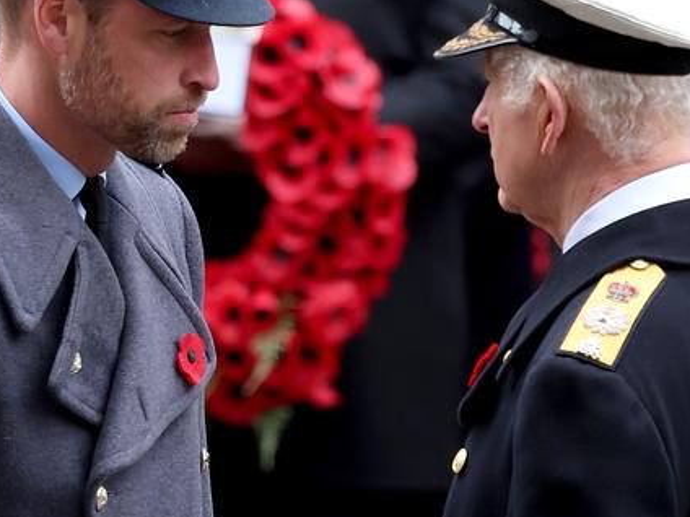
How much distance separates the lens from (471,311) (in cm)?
1120

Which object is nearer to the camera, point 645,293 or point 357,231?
point 645,293

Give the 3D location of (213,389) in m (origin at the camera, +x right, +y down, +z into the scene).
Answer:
(-0.27, 0.27, 9.67)

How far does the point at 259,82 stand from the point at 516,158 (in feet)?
10.00

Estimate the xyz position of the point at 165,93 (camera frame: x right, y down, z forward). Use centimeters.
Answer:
(-23, -21, 596)

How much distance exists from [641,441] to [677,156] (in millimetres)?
598

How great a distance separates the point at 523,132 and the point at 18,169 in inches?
28.1

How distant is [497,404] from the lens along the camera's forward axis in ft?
20.7

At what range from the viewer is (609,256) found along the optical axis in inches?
240

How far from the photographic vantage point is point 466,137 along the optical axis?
10322 millimetres

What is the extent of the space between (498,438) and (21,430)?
2.44 ft

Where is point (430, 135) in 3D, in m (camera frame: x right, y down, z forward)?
(0.19, -0.27, 10.14)

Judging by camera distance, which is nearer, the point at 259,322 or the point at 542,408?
the point at 542,408

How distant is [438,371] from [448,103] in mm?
648

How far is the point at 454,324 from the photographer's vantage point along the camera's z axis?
1048 centimetres

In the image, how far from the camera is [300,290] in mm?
9595

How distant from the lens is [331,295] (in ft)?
31.4

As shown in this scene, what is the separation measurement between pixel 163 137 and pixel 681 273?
0.69 meters

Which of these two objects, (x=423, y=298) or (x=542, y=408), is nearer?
(x=542, y=408)

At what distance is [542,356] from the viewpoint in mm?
5927

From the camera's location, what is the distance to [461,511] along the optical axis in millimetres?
6272
